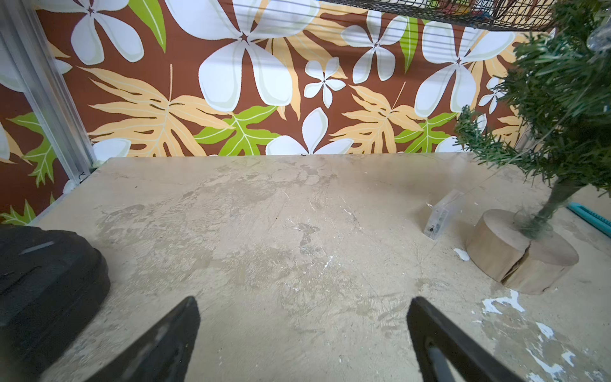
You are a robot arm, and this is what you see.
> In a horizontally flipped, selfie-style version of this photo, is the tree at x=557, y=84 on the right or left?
left
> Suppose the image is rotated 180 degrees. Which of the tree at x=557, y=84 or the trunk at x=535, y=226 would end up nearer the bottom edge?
the tree
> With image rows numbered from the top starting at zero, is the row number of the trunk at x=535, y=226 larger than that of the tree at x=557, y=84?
yes
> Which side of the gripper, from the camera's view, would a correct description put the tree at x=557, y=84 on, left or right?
right
